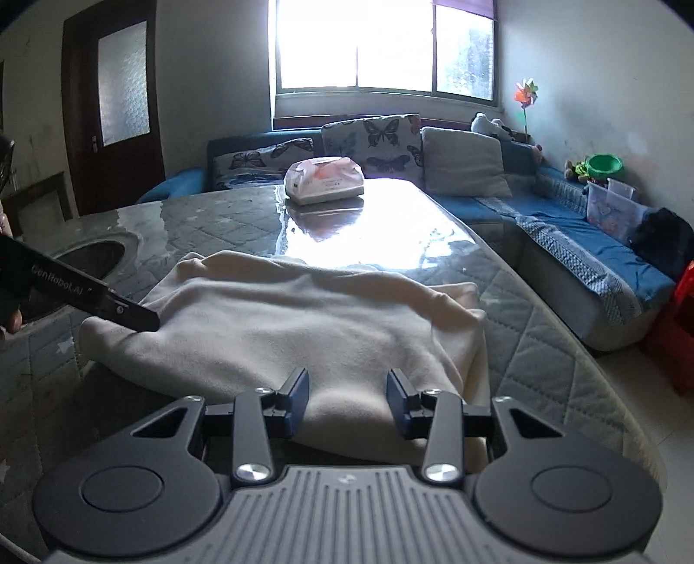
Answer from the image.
Quick sanity check: pixel (x=267, y=119) more than 4 m out from the camera?
Nope
Depth estimate for pixel (x=496, y=48), please.
~2.19 m
How far off is pixel (x=182, y=289) from whoever took this picture?
~0.23 m
What's the camera depth reading for pixel (x=212, y=52)?
~1.49 m
Find the depth of pixel (x=182, y=378).
~0.16 m
From the camera, how far is pixel (x=322, y=426)?
~0.14 m
If you measured straight from pixel (x=182, y=289) to pixel (x=496, y=48) with a ruler, what would you get?
~3.55 m
